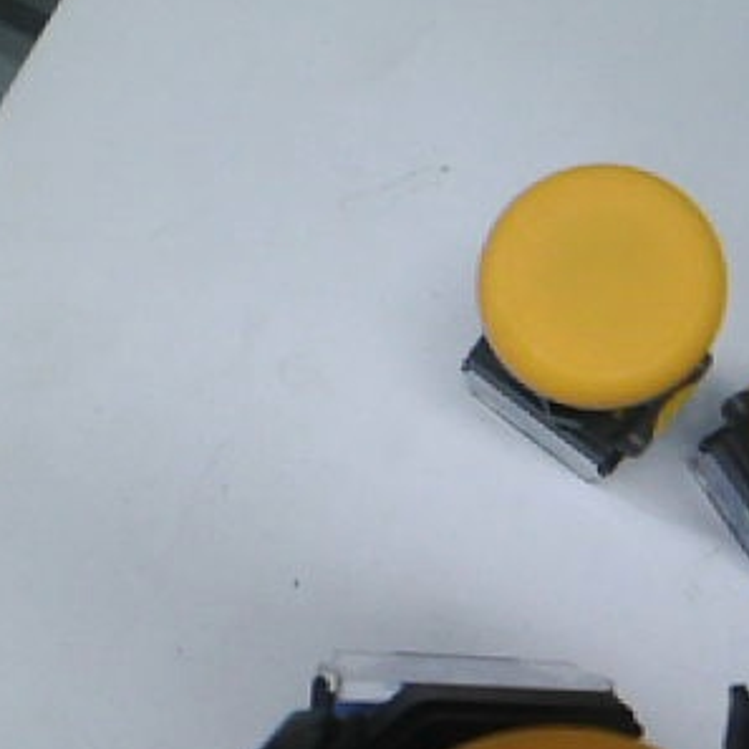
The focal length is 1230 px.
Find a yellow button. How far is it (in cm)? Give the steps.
Pixel: (601, 261)
Edge pixels: (480, 286), (725, 286)
Apparent size = 725 − 480 = 245 px
Real size ≈ 3.7 cm
Distance = focal length × real size / apparent size = 1230 × 3.7 / 245 = 18.6 cm
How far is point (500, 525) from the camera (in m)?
0.258
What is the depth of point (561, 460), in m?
0.255
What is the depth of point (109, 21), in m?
0.268
